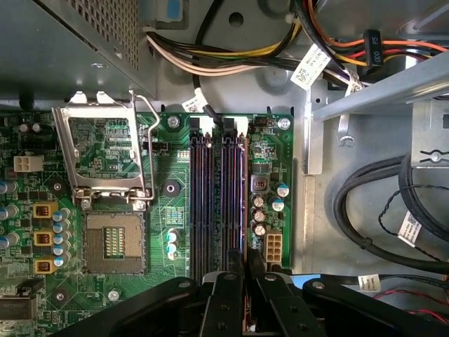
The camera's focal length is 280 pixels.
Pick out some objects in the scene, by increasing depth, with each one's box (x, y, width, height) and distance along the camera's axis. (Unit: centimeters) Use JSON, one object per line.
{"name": "perforated metal box", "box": [0, 0, 157, 100], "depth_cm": 9.6}
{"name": "black cable", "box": [295, 0, 50, 72], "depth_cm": 13.5}
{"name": "metal bracket", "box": [411, 100, 38, 68], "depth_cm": 14.1}
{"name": "metal bracket", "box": [337, 114, 18, 33], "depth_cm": 15.6}
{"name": "black cable", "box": [398, 155, 51, 87], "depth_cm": 16.9}
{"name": "green motherboard", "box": [0, 111, 293, 225], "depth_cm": 17.9}
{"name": "metal bracket", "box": [52, 91, 102, 120], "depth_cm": 17.9}
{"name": "black cable", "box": [192, 0, 32, 124], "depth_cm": 18.3}
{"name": "black cable", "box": [320, 274, 129, 16], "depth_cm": 18.6}
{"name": "black cable", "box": [333, 161, 116, 114], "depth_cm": 18.7}

